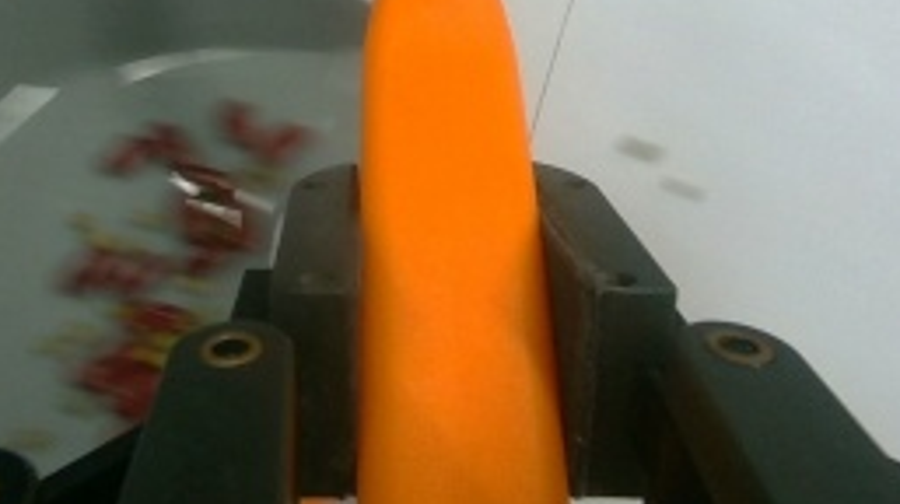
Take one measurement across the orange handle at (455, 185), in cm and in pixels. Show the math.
Actual span ≈ 2.1 cm
Edges: (362, 185), (534, 185)
Span in pixels = 534 − 362 = 172 px
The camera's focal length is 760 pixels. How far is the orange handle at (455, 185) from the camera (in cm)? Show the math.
Distance = focal length × actual span ÷ span in pixels = 760 × 2.1 ÷ 172 = 9.3 cm
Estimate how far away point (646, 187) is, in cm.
22.1
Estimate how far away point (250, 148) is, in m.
0.225
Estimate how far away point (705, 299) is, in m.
0.202
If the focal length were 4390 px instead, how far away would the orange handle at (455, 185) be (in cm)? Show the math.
Distance = focal length × actual span ÷ span in pixels = 4390 × 2.1 ÷ 172 = 53.6 cm
